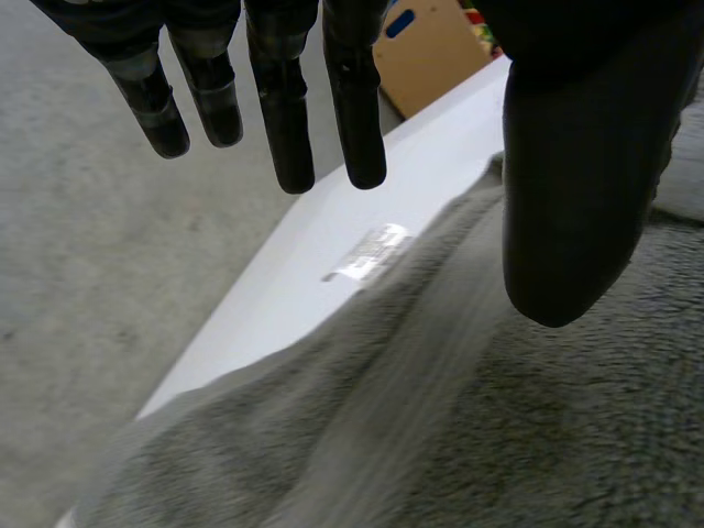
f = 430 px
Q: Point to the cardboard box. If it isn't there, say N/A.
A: (435, 50)
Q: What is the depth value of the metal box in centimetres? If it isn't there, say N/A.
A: N/A
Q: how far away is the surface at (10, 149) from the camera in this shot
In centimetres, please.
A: 53.3 centimetres.
